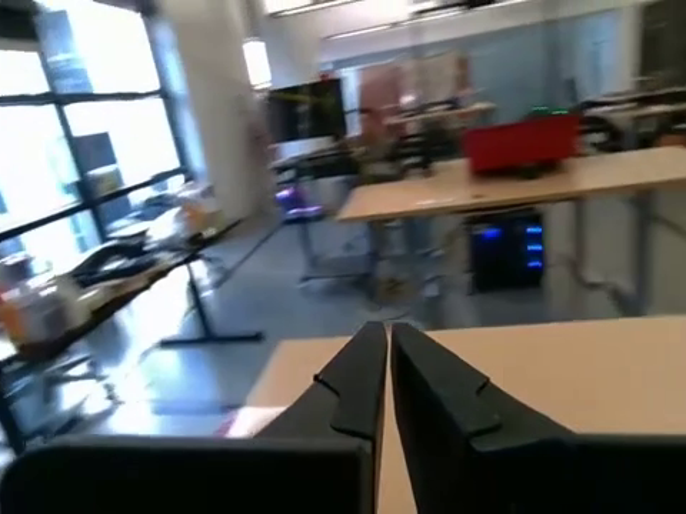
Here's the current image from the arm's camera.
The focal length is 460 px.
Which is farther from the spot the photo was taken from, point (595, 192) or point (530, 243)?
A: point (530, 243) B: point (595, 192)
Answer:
A: point (530, 243)
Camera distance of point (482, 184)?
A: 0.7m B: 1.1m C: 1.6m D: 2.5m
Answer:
D: 2.5m
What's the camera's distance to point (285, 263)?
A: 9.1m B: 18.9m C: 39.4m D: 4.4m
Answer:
D: 4.4m
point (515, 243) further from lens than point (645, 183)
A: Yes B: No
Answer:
A: Yes
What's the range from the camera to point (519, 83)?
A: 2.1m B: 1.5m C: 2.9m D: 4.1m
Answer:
D: 4.1m
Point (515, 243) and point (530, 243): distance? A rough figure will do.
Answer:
0.1m
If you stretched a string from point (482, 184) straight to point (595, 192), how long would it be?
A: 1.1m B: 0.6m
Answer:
B: 0.6m
